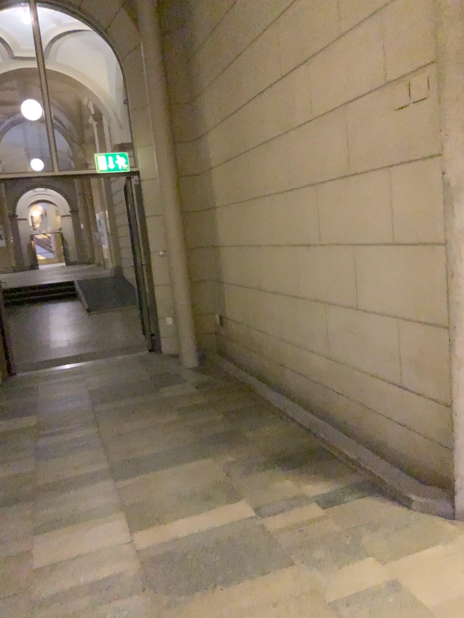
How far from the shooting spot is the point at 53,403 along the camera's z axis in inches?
179

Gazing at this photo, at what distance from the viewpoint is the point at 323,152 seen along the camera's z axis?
3.26 m

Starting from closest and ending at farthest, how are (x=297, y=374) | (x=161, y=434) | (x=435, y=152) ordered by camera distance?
(x=435, y=152) → (x=161, y=434) → (x=297, y=374)

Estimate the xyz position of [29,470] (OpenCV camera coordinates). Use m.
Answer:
(-1.28, 1.07, 3.26)

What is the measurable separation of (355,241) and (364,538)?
5.34 ft

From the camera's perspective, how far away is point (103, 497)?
285 centimetres

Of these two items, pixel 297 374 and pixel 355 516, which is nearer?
pixel 355 516

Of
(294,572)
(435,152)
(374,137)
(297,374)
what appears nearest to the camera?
(294,572)

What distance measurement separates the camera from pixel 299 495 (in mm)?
2695

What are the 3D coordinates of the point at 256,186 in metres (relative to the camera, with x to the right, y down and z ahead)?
(0.21, -0.98, 4.32)

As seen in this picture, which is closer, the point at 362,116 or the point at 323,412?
the point at 362,116

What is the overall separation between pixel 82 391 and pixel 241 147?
267 cm

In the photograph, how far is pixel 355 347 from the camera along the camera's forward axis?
3258 mm

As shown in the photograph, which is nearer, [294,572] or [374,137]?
[294,572]

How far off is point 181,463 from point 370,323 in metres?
1.43

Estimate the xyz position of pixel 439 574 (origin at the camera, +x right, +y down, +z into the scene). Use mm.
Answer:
(814, 1062, 2010)

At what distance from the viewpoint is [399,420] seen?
2.92 metres

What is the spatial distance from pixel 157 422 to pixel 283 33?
2.93 meters

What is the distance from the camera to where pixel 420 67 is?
234 centimetres

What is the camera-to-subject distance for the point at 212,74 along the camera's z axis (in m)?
4.95

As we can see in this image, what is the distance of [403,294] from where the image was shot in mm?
2723

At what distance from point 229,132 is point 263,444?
2830 millimetres

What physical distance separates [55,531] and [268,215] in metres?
2.72
